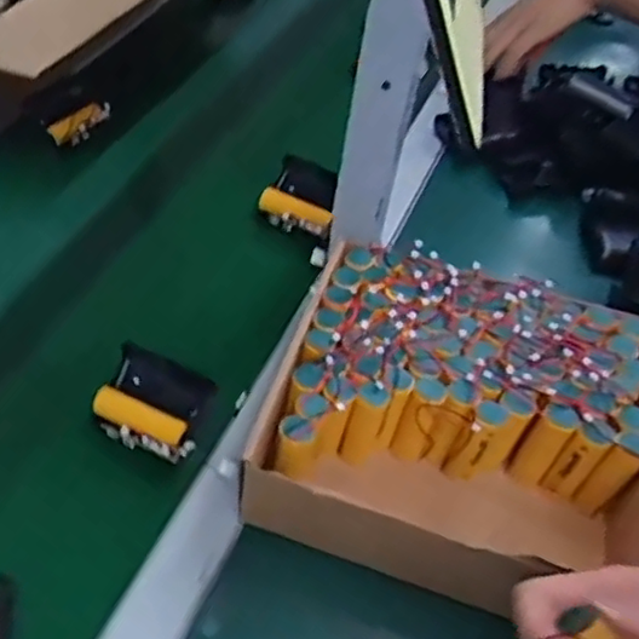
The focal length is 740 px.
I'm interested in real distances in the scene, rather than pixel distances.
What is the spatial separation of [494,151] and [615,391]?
0.36 meters

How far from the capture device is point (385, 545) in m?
0.46

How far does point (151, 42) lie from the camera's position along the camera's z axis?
3.697 ft

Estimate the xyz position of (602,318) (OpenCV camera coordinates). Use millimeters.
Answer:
(195, 1, 570)

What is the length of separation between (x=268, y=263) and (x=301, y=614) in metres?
0.35

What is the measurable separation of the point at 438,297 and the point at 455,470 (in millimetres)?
123

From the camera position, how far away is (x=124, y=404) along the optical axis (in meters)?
0.53

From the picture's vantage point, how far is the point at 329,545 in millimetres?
486

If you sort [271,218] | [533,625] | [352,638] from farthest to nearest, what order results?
[271,218] → [352,638] → [533,625]

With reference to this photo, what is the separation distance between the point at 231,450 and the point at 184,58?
81.4 cm

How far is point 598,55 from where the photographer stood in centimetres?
102.7

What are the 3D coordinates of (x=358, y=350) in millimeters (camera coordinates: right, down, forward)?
(24, 21, 516)

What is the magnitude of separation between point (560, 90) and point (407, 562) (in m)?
0.58

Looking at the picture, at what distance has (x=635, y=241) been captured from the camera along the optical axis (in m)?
0.72

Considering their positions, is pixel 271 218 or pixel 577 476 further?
pixel 271 218

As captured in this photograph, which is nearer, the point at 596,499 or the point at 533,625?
the point at 533,625

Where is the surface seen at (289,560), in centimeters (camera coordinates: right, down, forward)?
(-2.1, 15.8, 48.5)

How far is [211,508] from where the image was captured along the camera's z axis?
1.607 ft

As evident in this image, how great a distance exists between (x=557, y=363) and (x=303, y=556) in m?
0.21

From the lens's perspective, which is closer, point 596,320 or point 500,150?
point 596,320

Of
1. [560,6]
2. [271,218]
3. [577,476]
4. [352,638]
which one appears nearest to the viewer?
[352,638]

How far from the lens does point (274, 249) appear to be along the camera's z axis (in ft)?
2.35

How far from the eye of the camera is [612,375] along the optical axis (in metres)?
0.53
